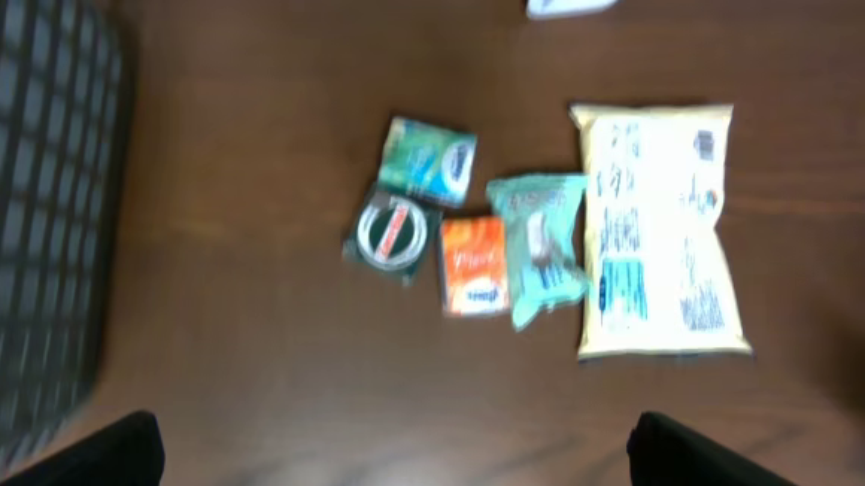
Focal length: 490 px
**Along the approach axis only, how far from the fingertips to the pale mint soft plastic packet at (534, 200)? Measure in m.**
about 0.30 meters

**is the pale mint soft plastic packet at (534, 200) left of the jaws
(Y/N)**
N

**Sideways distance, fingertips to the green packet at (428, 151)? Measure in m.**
right: 0.03 meters

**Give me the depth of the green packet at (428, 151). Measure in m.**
about 0.39 meters

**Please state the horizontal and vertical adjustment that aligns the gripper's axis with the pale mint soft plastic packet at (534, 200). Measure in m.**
right: 0.11 meters / down: 0.05 meters

